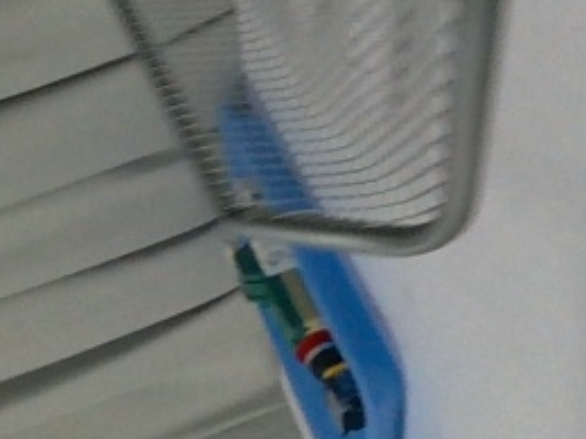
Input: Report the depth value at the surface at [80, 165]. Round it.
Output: 75 centimeters
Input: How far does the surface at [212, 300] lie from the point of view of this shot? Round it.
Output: 96 centimeters
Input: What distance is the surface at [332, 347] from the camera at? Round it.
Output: 71 centimeters
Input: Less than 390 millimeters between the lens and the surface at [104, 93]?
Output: no
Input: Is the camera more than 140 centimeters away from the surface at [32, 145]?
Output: no
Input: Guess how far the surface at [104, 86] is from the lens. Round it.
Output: 71 centimeters
